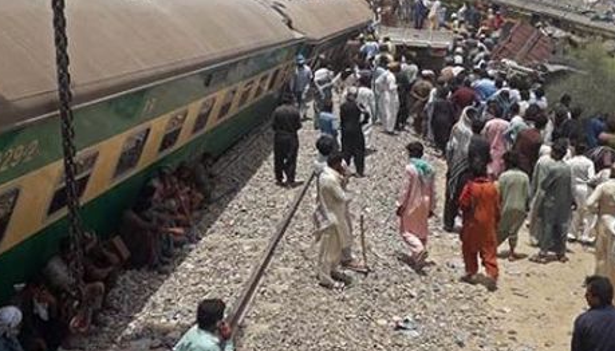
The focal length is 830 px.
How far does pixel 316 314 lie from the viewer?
8.69 m

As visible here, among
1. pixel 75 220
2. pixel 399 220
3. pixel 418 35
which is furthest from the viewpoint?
pixel 418 35

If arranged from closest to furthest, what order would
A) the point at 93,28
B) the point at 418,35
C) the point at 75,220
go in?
the point at 75,220, the point at 93,28, the point at 418,35

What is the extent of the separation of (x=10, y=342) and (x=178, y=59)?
458 cm

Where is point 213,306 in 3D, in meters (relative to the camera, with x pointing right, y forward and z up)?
(-0.59, 5.12, -0.82)

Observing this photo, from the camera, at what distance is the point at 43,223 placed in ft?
25.3

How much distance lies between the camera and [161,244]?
10.3 m

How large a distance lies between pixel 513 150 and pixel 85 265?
6.81 metres

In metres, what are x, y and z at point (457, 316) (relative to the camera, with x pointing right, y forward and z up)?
(1.67, 9.28, -1.57)

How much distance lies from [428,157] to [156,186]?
8340 millimetres

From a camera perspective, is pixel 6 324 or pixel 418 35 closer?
pixel 6 324

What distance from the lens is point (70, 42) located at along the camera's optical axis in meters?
8.09

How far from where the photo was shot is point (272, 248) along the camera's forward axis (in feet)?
34.4

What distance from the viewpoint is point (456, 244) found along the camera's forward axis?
39.3 ft

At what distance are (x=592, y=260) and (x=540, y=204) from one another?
1.44 metres

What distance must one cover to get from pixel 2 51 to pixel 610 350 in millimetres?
5407

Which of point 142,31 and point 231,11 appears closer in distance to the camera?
point 142,31

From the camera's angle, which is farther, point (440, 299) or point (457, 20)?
point (457, 20)

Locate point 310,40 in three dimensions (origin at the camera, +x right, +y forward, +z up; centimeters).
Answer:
(6, 2030, 329)

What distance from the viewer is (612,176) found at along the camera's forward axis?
9976mm

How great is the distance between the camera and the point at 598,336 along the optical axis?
20.7 feet

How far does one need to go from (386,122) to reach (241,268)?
918 cm

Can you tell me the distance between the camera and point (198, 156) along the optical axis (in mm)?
13507
